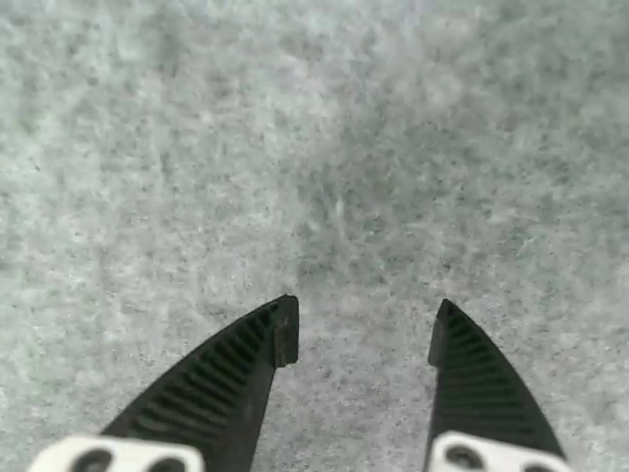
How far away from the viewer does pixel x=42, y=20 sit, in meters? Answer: 0.105 m or so.
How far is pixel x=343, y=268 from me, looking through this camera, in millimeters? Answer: It's roughly 132 mm from the lens.
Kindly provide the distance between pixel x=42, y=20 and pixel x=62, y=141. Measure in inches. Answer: Estimated: 1.1 in.
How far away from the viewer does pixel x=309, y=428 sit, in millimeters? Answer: Pixel x=309, y=428 sits about 158 mm away.
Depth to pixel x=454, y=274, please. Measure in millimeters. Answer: It's about 133 mm away.
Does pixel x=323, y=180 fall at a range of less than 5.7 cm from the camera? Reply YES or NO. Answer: NO
